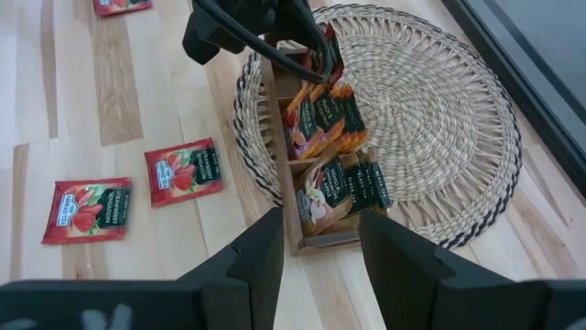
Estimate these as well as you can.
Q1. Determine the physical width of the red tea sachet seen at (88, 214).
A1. 7.4 centimeters.

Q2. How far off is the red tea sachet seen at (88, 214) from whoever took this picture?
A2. 29.8 centimeters.

